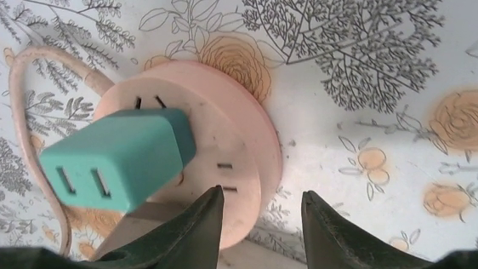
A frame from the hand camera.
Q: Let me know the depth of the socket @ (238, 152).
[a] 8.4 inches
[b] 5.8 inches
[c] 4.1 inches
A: b
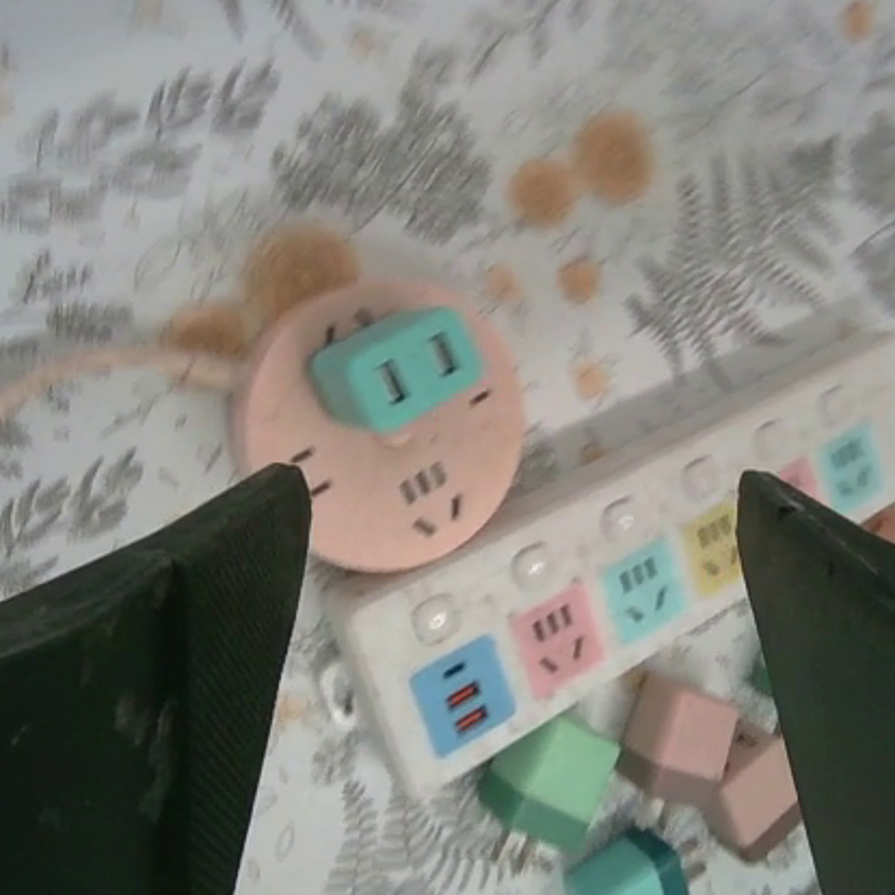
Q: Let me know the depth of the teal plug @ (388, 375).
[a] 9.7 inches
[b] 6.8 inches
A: a
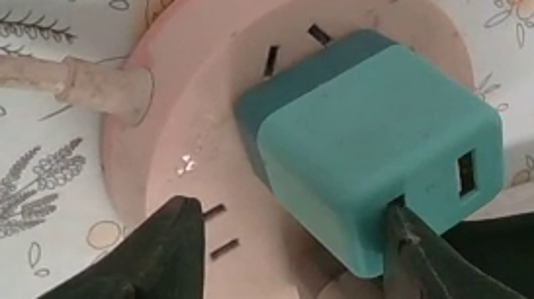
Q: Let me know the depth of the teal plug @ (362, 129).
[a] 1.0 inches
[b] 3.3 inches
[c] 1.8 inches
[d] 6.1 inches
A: d
